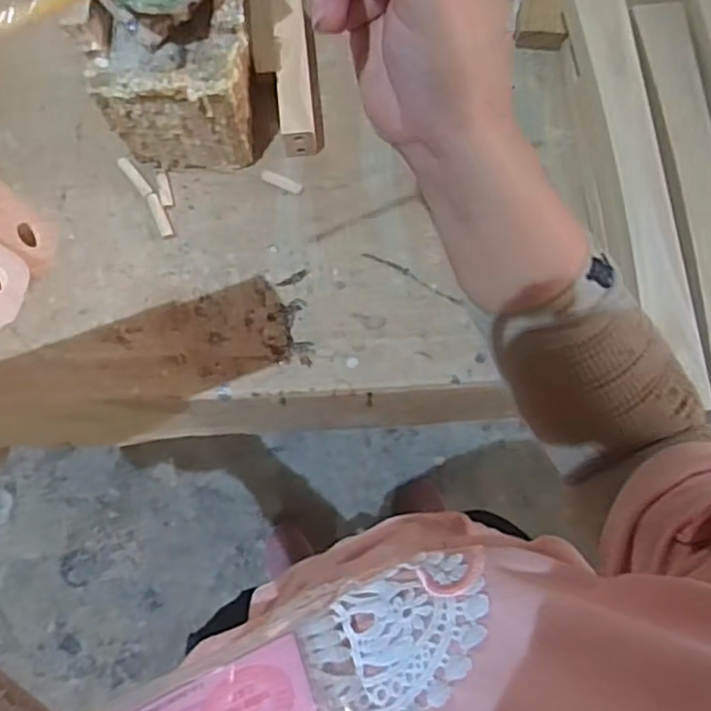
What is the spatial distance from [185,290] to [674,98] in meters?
0.449

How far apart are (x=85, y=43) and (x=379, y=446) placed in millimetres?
1023

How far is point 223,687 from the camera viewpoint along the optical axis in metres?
0.263

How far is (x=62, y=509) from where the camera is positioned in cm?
136.4

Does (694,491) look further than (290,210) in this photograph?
No

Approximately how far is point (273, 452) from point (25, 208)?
1163 millimetres

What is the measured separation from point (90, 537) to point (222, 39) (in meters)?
1.141

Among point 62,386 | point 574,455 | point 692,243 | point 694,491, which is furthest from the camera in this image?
point 62,386

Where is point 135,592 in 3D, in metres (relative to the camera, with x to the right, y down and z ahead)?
(-0.433, 0.462, 1.363)

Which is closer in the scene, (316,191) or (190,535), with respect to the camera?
(316,191)

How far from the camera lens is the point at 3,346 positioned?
1.891 ft

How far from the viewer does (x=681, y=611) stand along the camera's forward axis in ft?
0.734

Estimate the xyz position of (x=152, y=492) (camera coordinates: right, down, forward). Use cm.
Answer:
(-40.8, 27.3, 137.9)

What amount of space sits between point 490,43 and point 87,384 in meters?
0.465

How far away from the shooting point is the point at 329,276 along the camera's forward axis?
0.588 meters

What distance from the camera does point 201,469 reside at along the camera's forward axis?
1.379 meters

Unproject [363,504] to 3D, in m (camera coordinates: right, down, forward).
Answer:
(0.018, 0.300, 1.385)

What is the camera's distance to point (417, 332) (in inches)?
23.04

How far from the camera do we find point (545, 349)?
1.041 feet

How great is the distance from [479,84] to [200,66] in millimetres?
330

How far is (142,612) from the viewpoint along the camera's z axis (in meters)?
1.362

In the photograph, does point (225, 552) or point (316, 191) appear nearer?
point (316, 191)

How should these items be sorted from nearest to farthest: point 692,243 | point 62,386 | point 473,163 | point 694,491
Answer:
point 473,163
point 694,491
point 692,243
point 62,386
